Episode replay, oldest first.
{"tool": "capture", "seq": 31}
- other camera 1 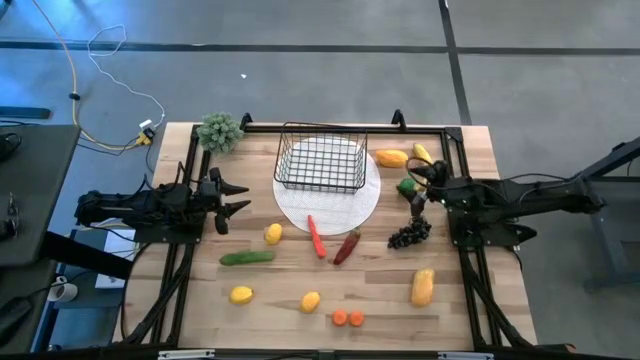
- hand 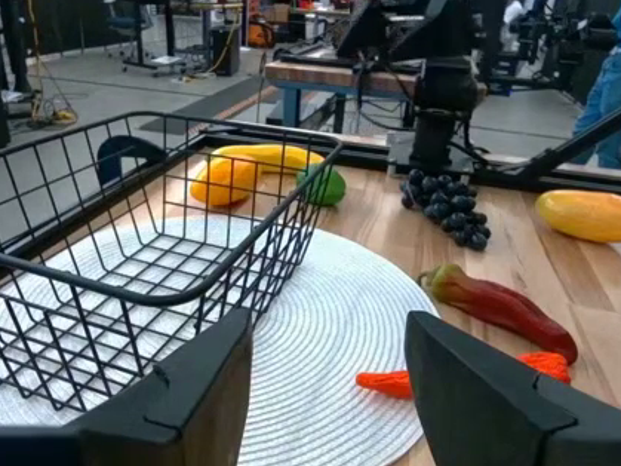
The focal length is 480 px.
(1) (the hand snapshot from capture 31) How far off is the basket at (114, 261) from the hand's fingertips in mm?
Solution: 391 mm
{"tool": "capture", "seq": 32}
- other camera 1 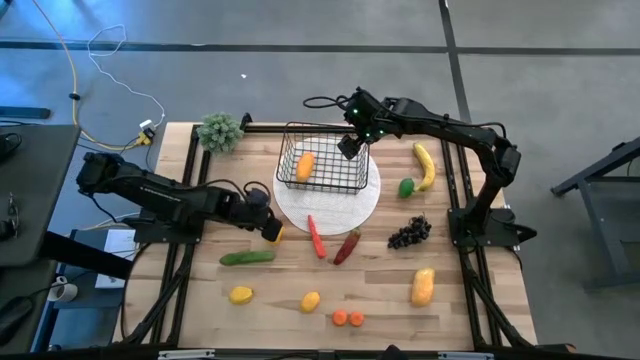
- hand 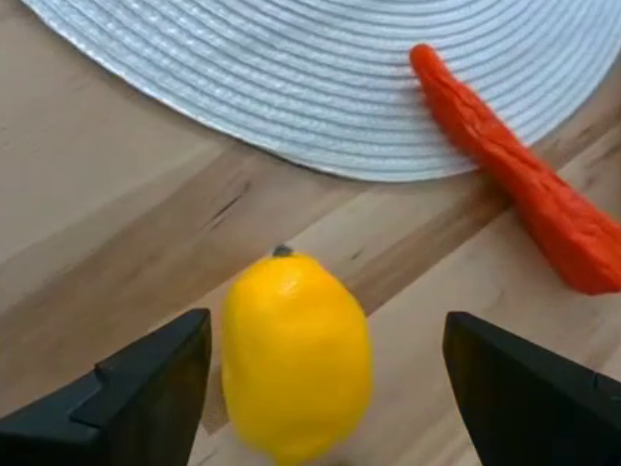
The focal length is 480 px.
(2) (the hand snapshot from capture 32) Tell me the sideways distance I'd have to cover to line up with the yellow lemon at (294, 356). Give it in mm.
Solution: Left 10 mm
